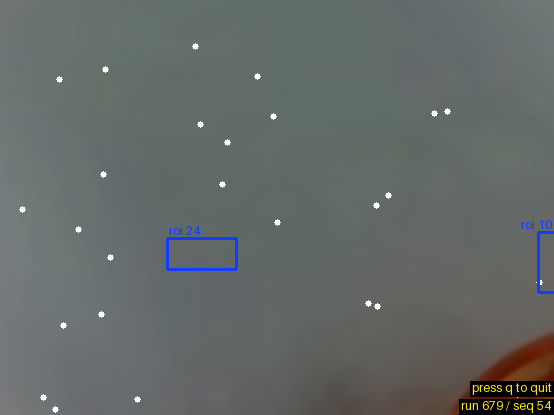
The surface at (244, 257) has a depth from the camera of 22.2 cm.
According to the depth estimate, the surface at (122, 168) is 22.0 cm from the camera.
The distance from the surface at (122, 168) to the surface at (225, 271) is 2.9 cm.
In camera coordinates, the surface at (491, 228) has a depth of 24.1 cm.
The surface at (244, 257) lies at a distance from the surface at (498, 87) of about 7.2 cm.
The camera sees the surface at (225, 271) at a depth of 22.0 cm.
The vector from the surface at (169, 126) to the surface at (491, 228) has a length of 7.1 cm.
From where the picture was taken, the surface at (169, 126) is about 22.5 cm away.
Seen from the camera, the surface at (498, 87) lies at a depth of 25.2 cm.
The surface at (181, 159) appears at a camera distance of 22.4 cm.
